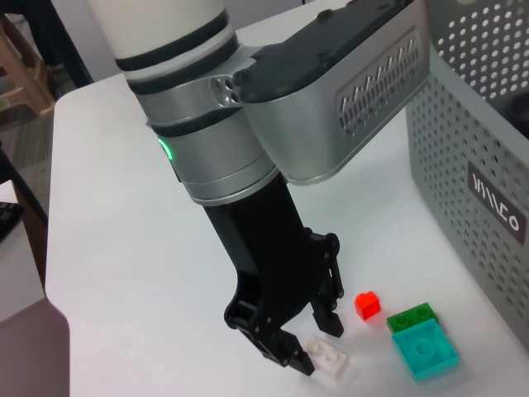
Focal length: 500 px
Operator: Keeping the smaller green brick seen at (421, 313) where it is, which way must the small white block seen at (327, 359) be moved to reach it, right or left?
(1) left
(2) right
Robot: (2)
Operator: Does the red block seen at (366, 302) need to be pushed right or left to be horizontally centred in the photo?
(1) left
(2) right
Robot: (1)
Operator: Is the red block seen at (366, 302) less than 30 millimetres wide from edge to edge?
(1) No
(2) Yes
Robot: (2)
Operator: For grasp planning: is the width of the small white block seen at (327, 359) less than 40 millimetres?
(1) Yes
(2) No
Robot: (1)
